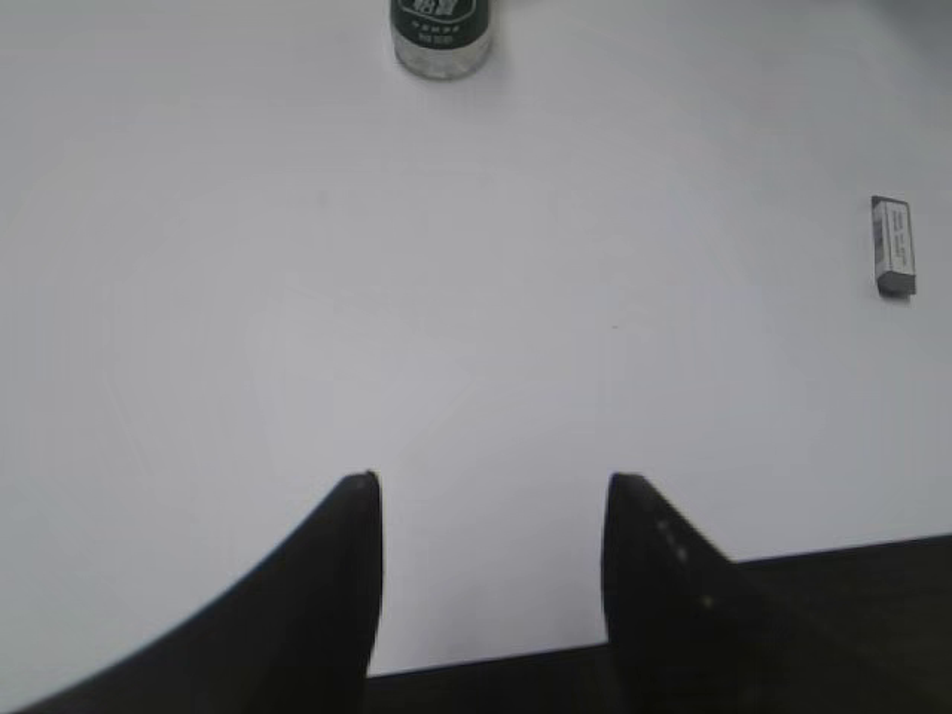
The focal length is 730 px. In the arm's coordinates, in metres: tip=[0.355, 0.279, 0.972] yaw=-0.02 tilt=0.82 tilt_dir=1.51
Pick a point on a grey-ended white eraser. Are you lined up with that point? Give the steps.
Grey-ended white eraser: at (890, 214)
Going straight down, the gripper lands at: (458, 623)
Error right in the picture ≈ 0.224 m
Error up in the picture ≈ 0.205 m
Picture right, in the arm's axes = (cos(yaw), sin(yaw)) = (cos(-0.02), sin(-0.02)) = (1.000, -0.020)
Picture up, in the arm's axes = (-sin(yaw), cos(yaw)) = (0.020, 1.000)
Move = error right × picture right + error up × picture up = 0.224 × (1.000, -0.020) + 0.205 × (0.020, 1.000) = (0.228, 0.201) m
New position = tip + move = (0.355, 0.279) + (0.228, 0.201) = (0.583, 0.480) m
Length of the move = √(0.228² + 0.201²) = 0.304 m
Lined up (within 0.02 m)? 0.304 ≥ 0.02, so no
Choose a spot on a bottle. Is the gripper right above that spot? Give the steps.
Bottle: at (441, 36)
Going straight down, the gripper lands at: (458, 623)
Error right in the picture ≈ -0.016 m
Error up in the picture ≈ 0.298 m
Picture right, in the arm's axes = (cos(yaw), sin(yaw)) = (cos(-0.02), sin(-0.02)) = (1.000, -0.020)
Picture up, in the arm's axes = (-sin(yaw), cos(yaw)) = (0.020, 1.000)
Move = error right × picture right + error up × picture up = -0.016 × (1.000, -0.020) + 0.298 × (0.020, 1.000) = (-0.010, 0.298) m
New position = tip + move = (0.355, 0.279) + (-0.010, 0.298) = (0.345, 0.577) m
Length of the move = √((-0.010)² + 0.298²) = 0.298 m
Lined up (within 0.02 m)? 0.298 ≥ 0.02, so no
